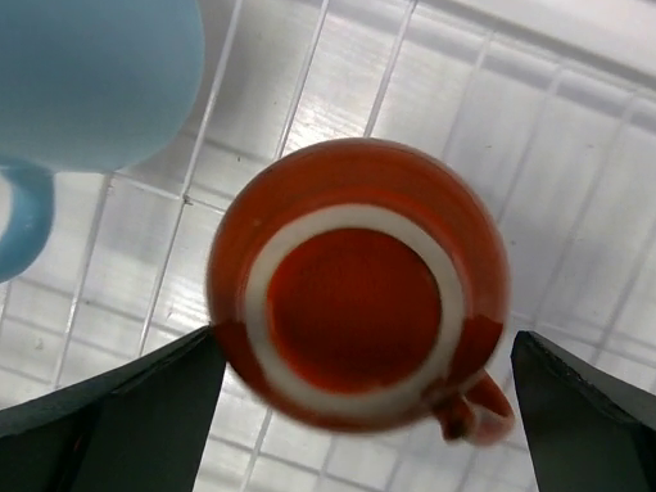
How far away is the light blue mug from the hand's fingertips (millimeters)? Answer in a sentence.
The separation between the fingertips and the light blue mug measures 102 millimetres.

What is the current distance between the fingertips and the dish rack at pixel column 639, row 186 (millimeters)? Answer in a sentence.
The gap from the gripper tips to the dish rack is around 142 millimetres.

Euclidean distance, fingertips → the cup at pixel column 360, row 285 (millimeters)? Reply in plain English.
Distance from the fingertips to the cup at pixel column 360, row 285: 33 millimetres.

